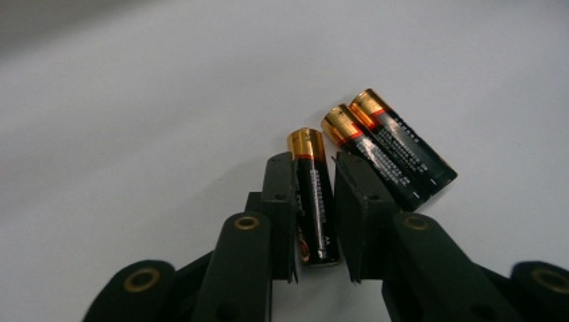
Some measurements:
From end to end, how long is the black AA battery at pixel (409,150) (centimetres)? Probably 4.9 centimetres.
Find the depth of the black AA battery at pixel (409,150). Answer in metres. Looks like 0.114 metres.
